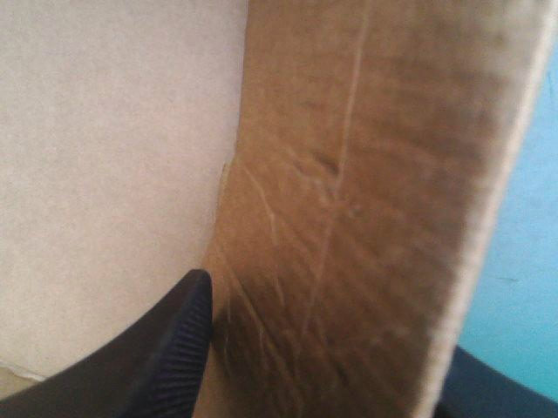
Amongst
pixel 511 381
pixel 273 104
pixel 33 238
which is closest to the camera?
pixel 511 381

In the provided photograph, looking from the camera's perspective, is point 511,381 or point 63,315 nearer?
point 511,381

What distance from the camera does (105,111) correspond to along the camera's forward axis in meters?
0.15

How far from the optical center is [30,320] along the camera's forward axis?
0.17 meters

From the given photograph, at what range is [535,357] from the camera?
0.16 meters

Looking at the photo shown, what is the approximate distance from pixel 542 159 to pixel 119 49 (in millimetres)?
145

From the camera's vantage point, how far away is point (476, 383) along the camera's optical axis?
0.07m

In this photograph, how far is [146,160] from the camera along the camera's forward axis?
0.15 m

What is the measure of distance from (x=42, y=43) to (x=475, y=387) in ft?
0.52

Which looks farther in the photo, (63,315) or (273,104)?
(63,315)

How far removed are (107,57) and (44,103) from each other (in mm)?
28

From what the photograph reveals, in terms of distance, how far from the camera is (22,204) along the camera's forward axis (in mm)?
160

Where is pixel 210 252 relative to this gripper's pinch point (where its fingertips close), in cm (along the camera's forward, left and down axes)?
(2.6, 2.5, -1.0)

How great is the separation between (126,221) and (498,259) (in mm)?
132

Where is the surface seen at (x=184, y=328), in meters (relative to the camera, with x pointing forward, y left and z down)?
(0.091, 0.020, 0.029)

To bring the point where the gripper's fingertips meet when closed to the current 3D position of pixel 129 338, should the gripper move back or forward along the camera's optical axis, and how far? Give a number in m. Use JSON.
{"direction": "back", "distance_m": 0.040}

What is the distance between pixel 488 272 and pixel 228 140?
101mm

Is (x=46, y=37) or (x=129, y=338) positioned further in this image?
(x=46, y=37)

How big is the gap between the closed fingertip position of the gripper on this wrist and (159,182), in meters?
0.06

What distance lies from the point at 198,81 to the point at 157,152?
0.094 ft

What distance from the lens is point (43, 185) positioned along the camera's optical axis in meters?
0.16

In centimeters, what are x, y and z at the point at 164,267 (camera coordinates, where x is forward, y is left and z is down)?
(15.9, 4.2, 2.9)

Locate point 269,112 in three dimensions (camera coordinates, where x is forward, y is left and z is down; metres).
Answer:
(0.120, 0.002, -0.021)

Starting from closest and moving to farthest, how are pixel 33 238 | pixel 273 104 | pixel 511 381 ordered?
pixel 511 381
pixel 273 104
pixel 33 238

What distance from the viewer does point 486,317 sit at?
0.509 feet

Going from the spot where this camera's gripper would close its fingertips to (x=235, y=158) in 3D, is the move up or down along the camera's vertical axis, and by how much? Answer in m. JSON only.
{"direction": "up", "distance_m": 0.042}

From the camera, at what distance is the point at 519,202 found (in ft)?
0.48
